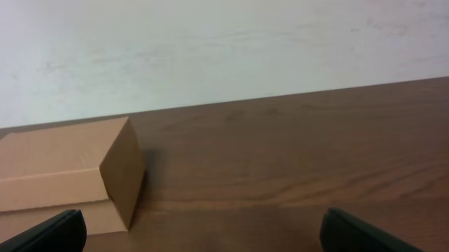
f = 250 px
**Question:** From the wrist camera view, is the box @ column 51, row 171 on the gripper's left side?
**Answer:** Yep.

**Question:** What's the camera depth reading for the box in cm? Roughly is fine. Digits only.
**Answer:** 26

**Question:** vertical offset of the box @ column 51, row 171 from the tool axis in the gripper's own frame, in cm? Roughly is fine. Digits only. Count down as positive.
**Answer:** 7

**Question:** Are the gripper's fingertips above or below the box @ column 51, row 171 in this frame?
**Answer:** Below.

